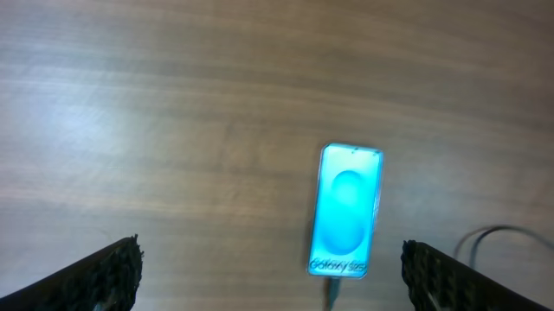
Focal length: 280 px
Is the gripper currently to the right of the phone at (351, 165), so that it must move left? no
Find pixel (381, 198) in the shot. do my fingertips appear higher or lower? lower
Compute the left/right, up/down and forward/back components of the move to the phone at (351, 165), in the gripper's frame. 8.2 cm to the right, 7.4 cm down, 20.5 cm forward
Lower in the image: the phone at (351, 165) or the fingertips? the fingertips
